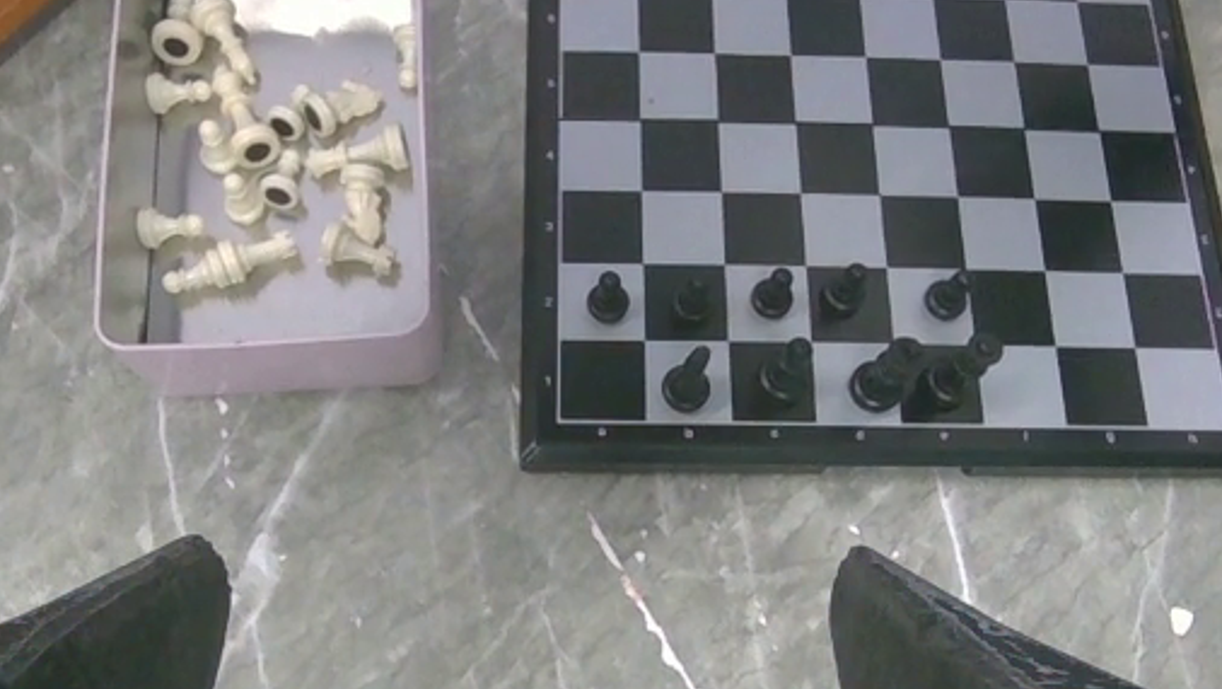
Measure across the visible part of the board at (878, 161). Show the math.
Physical size ≈ 27.9 cm
Edges: (528, 159), (1209, 163)
Apparent size = √((1209 - 528)² + (163 - 159)²) = 681 px
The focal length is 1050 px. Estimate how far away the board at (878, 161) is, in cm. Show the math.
Depth = focal length · physical size / apparent size = 1050 · 27.9 / 681 = 43.0 cm
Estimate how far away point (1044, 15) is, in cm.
44.1
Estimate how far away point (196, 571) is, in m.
0.137
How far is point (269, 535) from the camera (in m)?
0.385
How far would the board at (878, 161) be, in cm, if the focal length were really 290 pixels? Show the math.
Depth = focal length · physical size / apparent size = 290 · 27.9 / 681 = 11.9 cm
